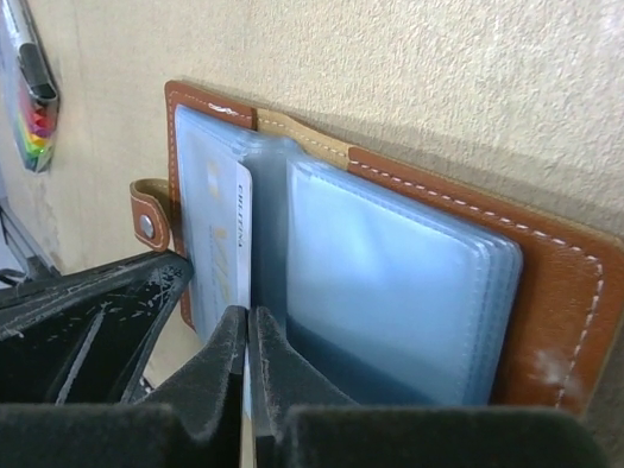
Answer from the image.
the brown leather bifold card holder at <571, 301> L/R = right
